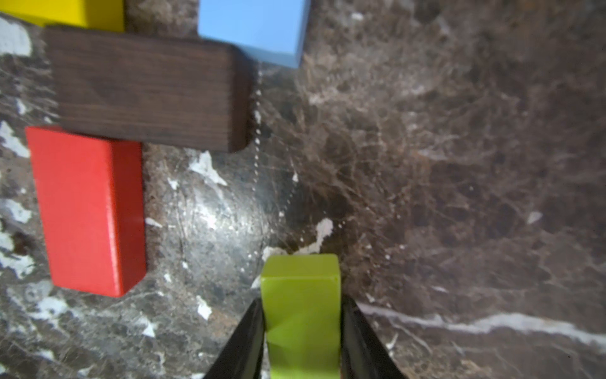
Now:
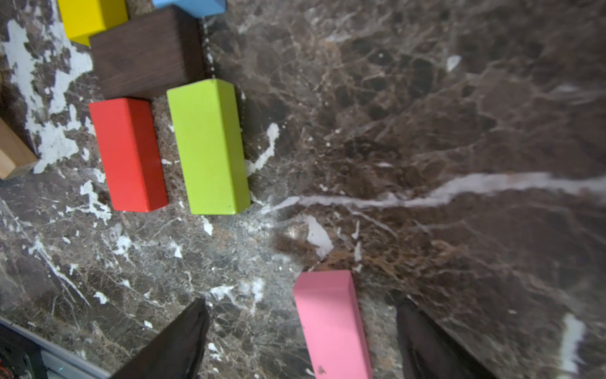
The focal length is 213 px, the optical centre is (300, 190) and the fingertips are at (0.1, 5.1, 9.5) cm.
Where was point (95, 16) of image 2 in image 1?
[71, 4]
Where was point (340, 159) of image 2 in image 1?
[396, 274]
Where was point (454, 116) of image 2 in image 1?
[518, 262]
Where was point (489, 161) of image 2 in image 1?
[533, 306]
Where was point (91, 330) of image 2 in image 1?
out of view
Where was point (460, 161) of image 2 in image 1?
[510, 301]
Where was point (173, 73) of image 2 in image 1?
[211, 140]
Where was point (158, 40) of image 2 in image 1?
[194, 86]
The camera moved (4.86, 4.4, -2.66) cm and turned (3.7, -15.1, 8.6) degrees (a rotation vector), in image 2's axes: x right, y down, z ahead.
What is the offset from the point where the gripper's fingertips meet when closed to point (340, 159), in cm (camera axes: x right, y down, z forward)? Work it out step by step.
Same point in image 1: (396, 274)
Lens distortion: small
Corrected for the turn = (396, 274) rotated by (-3.7, 15.1, -8.6) degrees = (496, 285)
Shift in x = 496 - 340 = 156 px
Pixels from centre = 496 - 300 = 196 px
Depth = (focal length * move right - pixels from centre * move ahead) / shift = (213 * 4.86 - 196 * (-2.66)) / 156 = (1035.18 - (-521.36)) / 156 = 1556.54 / 156 = 10.0 cm
Right of the camera ≈ 1.9 cm
Down from the camera ≈ -1.3 cm
From the fingertips = (right, down, depth) - fingertips = (1.9, -1.3, 10.0) - (0.1, 5.1, 9.5) = (1.8, -6.4, 0.5) cm
Between the fingers? no
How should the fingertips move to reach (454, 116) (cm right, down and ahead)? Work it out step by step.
Same point in image 1: (518, 262)
Lens distortion: small
Corrected for the turn = (518, 262) rotated by (-3.7, 15.1, -8.6) degrees = (707, 259)
Shift in x = 707 - 454 = 253 px
Pixels from centre = 707 - 300 = 407 px
Depth = (focal length * move right - pixels from centre * move ahead) / shift = (213 * 4.86 - 407 * (-2.66)) / 253 = (1035.18 - (-1082.62)) / 253 = 2117.8 / 253 = 8.4 cm
Right of the camera ≈ 6.1 cm
Down from the camera ≈ -2.7 cm
From the fingertips = (right, down, depth) - fingertips = (6.1, -2.7, 8.4) - (0.1, 5.1, 9.5) = (6.0, -7.8, -1.1) cm
Between the fingers? no
